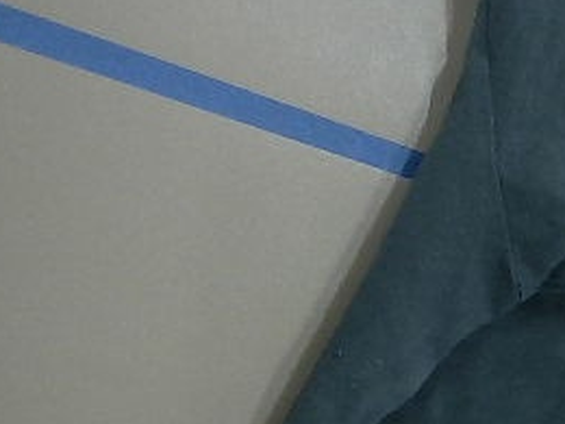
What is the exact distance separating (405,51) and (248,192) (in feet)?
0.246

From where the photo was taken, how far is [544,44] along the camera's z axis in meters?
0.347

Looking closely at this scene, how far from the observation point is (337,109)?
12.44 inches

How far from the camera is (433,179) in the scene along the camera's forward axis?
31.6 centimetres

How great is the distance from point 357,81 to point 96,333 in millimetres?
113

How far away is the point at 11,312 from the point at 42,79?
0.202 feet

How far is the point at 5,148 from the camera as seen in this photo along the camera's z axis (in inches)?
10.70

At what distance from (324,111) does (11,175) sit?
94 millimetres

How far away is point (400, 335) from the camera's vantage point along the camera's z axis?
0.299 meters

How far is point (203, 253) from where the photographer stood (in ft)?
0.948

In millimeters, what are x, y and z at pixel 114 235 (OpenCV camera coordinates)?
(-44, 7, 279)

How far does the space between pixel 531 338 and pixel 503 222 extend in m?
0.039

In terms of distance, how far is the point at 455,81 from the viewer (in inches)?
13.27

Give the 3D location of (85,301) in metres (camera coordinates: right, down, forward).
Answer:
(-0.051, 0.024, 0.272)

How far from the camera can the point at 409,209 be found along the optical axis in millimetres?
312

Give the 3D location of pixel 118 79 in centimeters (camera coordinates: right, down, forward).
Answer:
(-4.4, -3.5, 28.8)

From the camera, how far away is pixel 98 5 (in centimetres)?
29.0

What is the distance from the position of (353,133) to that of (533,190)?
63 millimetres
